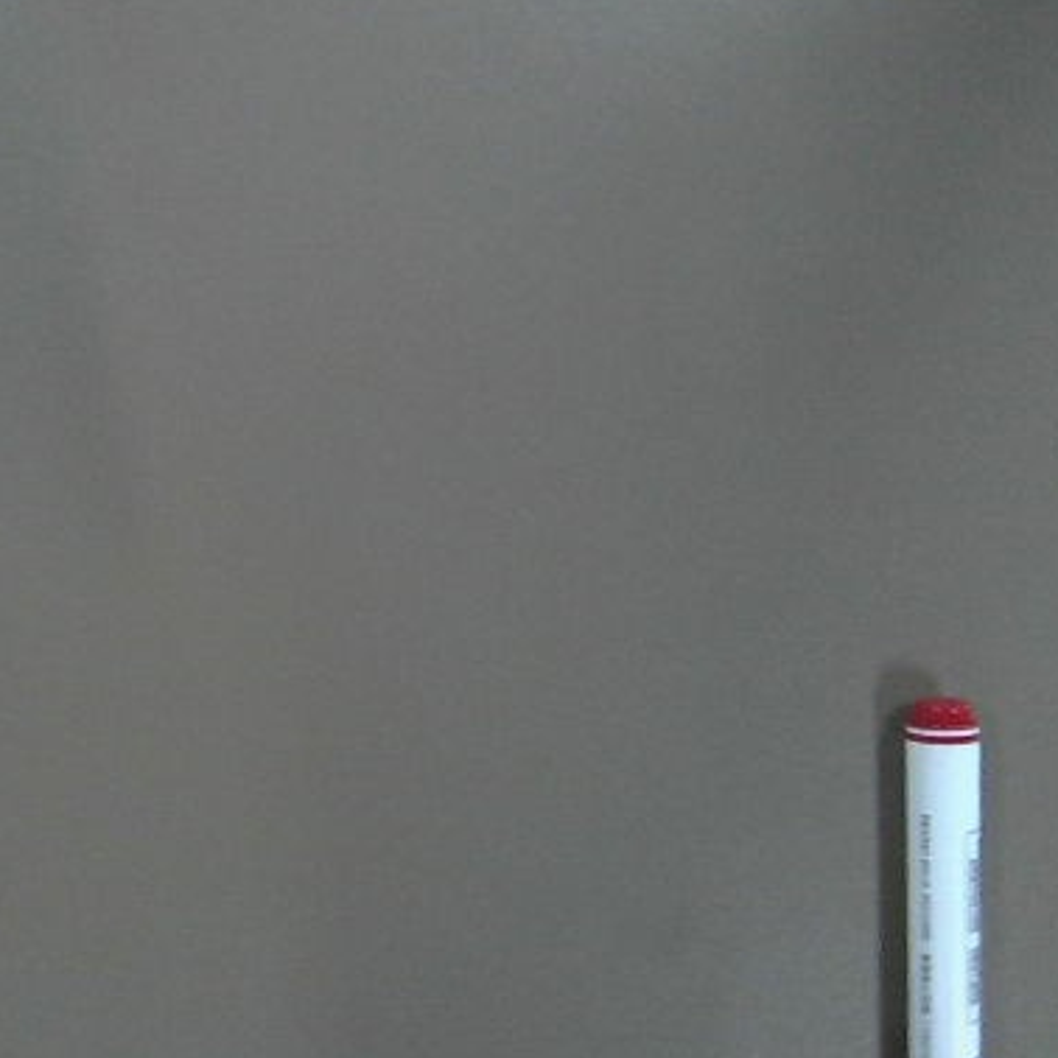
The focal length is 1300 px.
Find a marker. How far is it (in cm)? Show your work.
Pixel: (941, 723)
Edge pixels: (910, 959), (980, 958)
Size in the image = √((980 − 910)² + (959 − 958)²) = 70 px
True size ≈ 1.6 cm
Depth = focal length × true size ÷ size in the image = 1300 × 1.6 ÷ 70 = 29.7 cm
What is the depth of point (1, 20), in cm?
27.6
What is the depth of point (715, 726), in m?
0.300
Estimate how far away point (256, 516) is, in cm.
28.7
